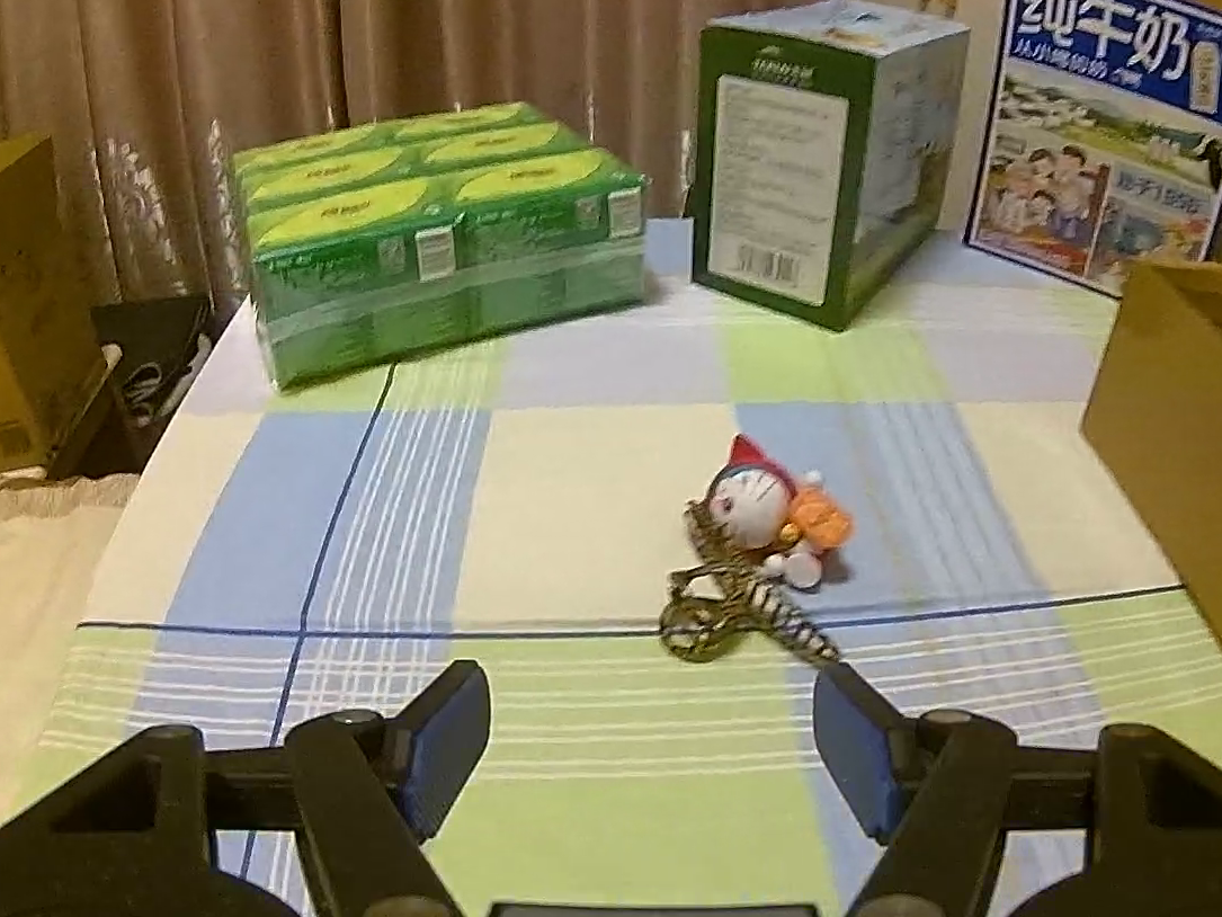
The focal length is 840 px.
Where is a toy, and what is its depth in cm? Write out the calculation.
Location: (786, 522)
Opposite edges: (713, 481), (838, 548)
Size in the image = √((838 − 713)² + (548 − 481)²) = 142 px
Physical size ≈ 6.6 cm
Depth = focal length × physical size ÷ size in the image = 840 × 6.6 ÷ 142 = 39.0 cm
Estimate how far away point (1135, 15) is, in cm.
51.8
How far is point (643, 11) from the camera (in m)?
1.31
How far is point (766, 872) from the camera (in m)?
0.28
